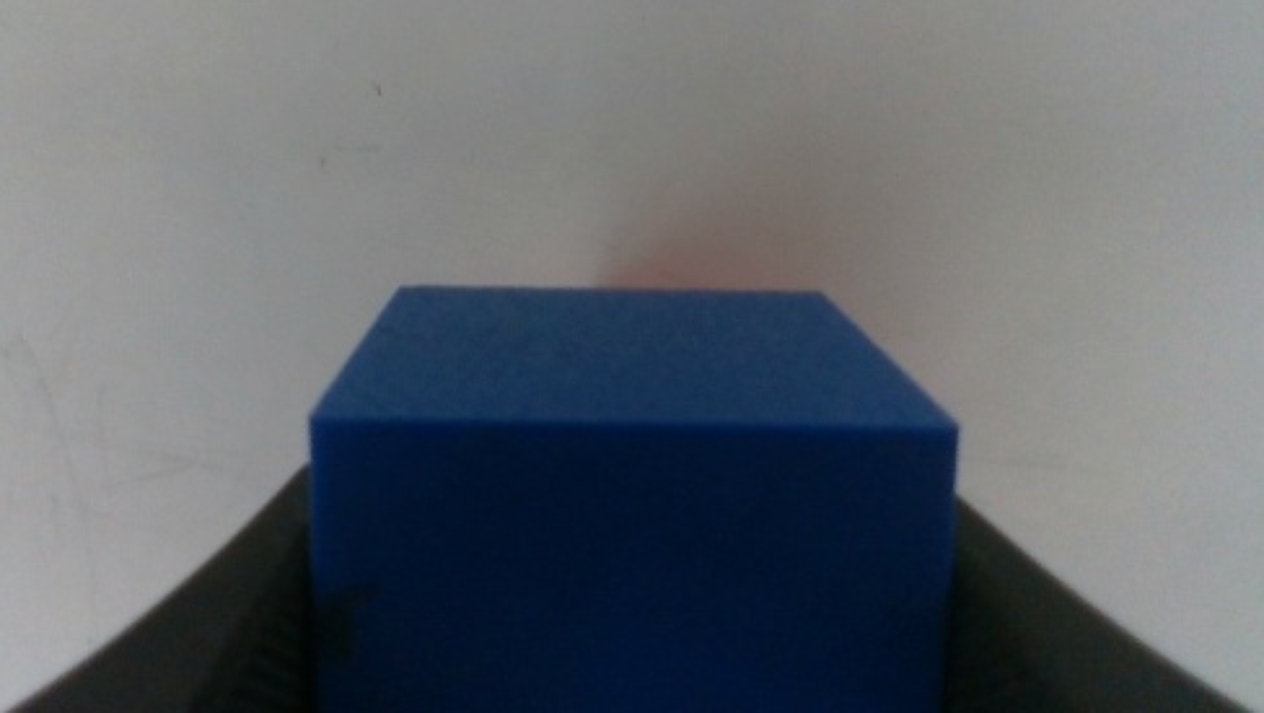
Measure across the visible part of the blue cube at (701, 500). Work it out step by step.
True size ≈ 5.6 cm
Edge pixels: (312, 500), (954, 500)
Size in the image = 954 − 312 = 642 px
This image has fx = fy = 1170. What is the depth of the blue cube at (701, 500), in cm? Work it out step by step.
Depth = focal length × true size ÷ size in the image = 1170 × 5.6 ÷ 642 = 10.2 cm
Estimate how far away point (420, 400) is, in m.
0.110
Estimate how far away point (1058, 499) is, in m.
0.245
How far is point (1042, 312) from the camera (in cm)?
24.4
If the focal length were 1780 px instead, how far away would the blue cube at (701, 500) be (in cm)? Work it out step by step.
Depth = focal length × true size ÷ size in the image = 1780 × 5.6 ÷ 642 = 15.5 cm
